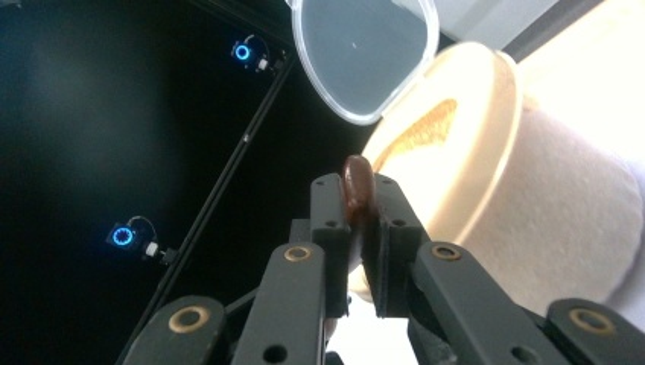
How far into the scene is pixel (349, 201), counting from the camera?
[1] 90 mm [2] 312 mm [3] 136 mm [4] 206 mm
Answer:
1
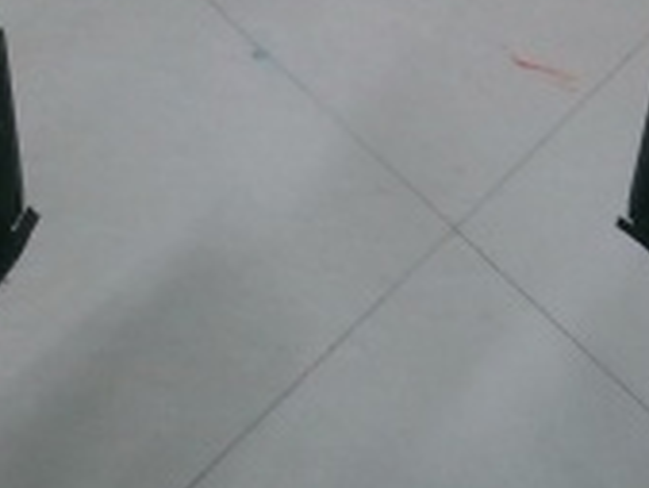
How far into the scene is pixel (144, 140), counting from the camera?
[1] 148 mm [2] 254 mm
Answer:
1
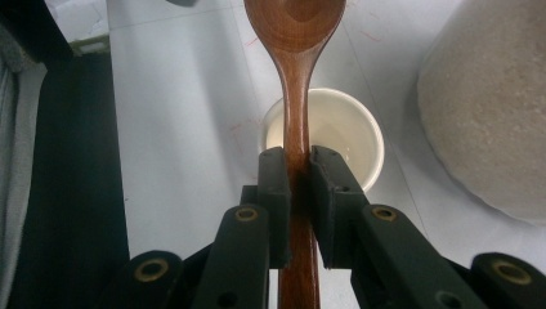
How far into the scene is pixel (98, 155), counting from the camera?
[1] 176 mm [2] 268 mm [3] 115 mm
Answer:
2
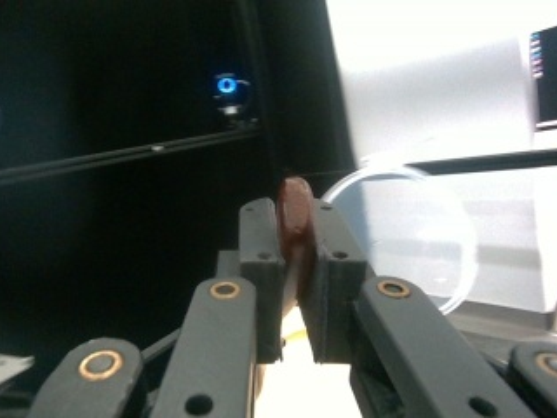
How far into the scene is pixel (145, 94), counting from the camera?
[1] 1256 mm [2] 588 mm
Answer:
1
